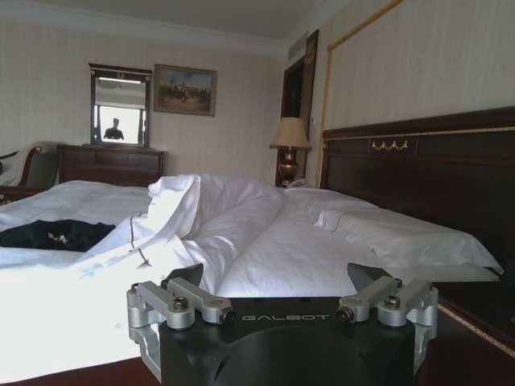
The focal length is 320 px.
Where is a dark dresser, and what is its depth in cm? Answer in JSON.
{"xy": [125, 166], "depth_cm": 375.5}
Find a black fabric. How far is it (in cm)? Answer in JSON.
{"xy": [63, 235], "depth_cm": 103.6}
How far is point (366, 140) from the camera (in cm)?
221.6
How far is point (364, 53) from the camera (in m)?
2.387
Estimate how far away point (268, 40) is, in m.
4.345
